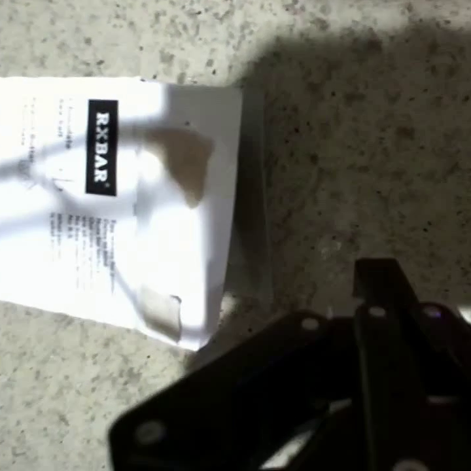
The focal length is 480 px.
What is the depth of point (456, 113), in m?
0.232
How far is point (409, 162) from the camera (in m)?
0.242
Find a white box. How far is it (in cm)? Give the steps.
Pixel: (61, 196)
Opposite edges: (33, 306), (57, 78)
Span in the image = sqrt((57 - 33)^2 + (306 - 78)^2) = 229 px
True span: about 12.1 cm
Depth = focal length * true span / span in the image = 480 * 12.1 / 229 = 25.4 cm
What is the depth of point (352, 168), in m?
0.252
